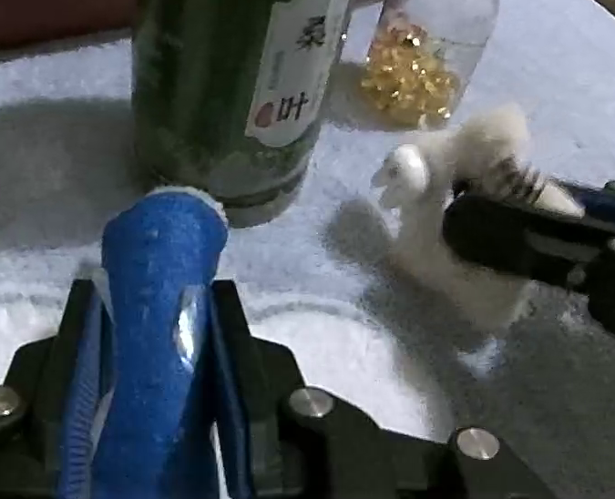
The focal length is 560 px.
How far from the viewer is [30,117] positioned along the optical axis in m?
0.163

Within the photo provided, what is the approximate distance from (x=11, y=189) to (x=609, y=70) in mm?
348

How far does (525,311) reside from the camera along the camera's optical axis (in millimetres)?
176

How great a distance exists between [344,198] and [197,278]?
3.09 inches

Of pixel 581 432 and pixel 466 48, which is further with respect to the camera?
pixel 466 48

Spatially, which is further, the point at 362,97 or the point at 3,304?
the point at 362,97

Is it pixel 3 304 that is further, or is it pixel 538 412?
pixel 538 412

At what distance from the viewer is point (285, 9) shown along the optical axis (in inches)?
4.27

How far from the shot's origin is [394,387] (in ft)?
0.482

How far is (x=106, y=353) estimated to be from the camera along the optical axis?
10.7 centimetres

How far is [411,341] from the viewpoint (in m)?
0.157

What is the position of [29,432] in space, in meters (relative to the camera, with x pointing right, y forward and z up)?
(-0.039, 0.073, -0.029)

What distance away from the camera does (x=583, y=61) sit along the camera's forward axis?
1.024 feet

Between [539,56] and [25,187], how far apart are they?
0.916 feet

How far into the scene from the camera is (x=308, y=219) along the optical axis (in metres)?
0.173

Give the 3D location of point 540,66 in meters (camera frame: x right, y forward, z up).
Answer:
(0.137, 0.286, 0.094)

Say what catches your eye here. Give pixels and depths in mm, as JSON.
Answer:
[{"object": "blue felt roll", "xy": [156, 362], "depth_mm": 102}]

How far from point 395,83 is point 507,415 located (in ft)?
0.414
